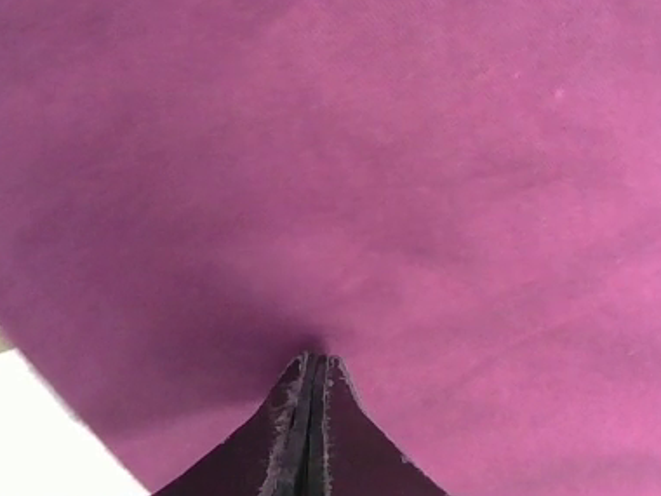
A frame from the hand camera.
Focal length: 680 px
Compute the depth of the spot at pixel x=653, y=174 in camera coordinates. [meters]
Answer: about 0.155 meters
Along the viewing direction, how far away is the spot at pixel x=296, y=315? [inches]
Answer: about 5.6 inches
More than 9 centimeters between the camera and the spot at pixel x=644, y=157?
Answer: yes
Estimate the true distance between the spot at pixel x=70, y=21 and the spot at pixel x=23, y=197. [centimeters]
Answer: about 2.9 centimeters
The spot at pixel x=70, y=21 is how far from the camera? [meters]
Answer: about 0.098 meters
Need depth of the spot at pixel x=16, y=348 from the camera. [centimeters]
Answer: about 12.5 centimeters
